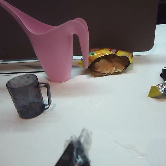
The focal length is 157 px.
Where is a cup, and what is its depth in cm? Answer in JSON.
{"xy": [26, 96], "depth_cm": 39.3}
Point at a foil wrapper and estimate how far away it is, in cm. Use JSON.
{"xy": [164, 88], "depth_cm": 44.8}
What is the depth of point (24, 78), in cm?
43.6
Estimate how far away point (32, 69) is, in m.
0.730
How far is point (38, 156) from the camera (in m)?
0.323
